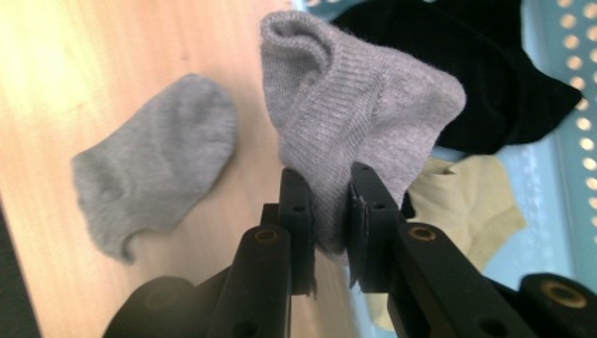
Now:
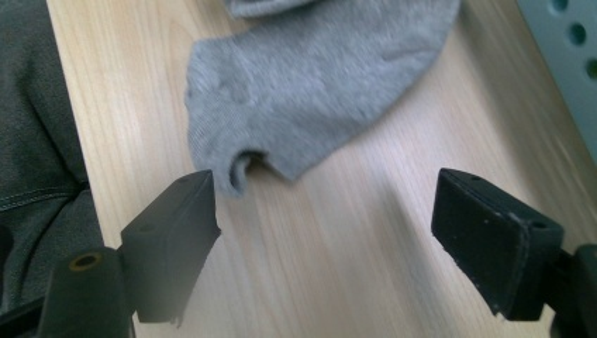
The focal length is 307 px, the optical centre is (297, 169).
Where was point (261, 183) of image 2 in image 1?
[144, 233]
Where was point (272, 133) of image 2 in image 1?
[150, 209]
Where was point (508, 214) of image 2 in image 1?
on the gripper
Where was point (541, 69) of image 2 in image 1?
hidden
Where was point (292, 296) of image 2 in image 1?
hidden
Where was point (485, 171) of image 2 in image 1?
hidden
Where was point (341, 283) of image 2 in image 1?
hidden
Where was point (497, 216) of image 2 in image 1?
on the gripper
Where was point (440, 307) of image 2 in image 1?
hidden
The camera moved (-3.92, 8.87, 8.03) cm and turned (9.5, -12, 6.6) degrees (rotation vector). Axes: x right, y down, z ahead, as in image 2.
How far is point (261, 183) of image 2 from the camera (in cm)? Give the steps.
Same point in image 1: (144, 233)
Lens distortion: small
Without the rotation = (144, 233) rotated by (-9.5, 12, -6.6) degrees = (223, 295)
Shift in y = 295 - 183 = 112 px
Pixels from centre = 295 - 169 = 126 px
Depth = (focal length * move down - pixels from centre * move ahead) / shift = (307 * 8.87 - 126 * 8.03) / 112 = (2723.09 - 1011.78) / 112 = 1711.31 / 112 = 15.3 cm
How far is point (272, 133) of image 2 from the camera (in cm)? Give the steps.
Same point in image 1: (150, 209)
Lens distortion: small
Without the rotation = (150, 209) rotated by (-9.5, 12, -6.6) degrees = (227, 270)
Shift in y = 270 - 133 = 137 px
Pixels from centre = 270 - 169 = 101 px
Depth = (focal length * move down - pixels from centre * move ahead) / shift = (307 * 8.87 - 101 * 8.03) / 137 = (2723.09 - 811.03) / 137 = 1912.06 / 137 = 14.0 cm
